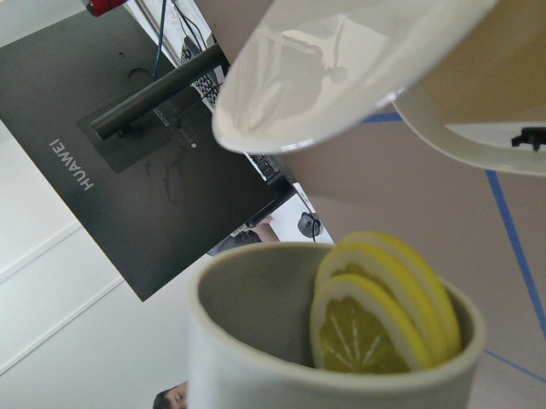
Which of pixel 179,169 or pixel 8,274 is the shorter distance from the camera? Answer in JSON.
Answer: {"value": "pixel 179,169"}
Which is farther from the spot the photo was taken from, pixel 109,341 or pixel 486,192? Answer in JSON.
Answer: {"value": "pixel 109,341"}
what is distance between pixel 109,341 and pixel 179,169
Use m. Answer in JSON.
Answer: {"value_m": 2.10}
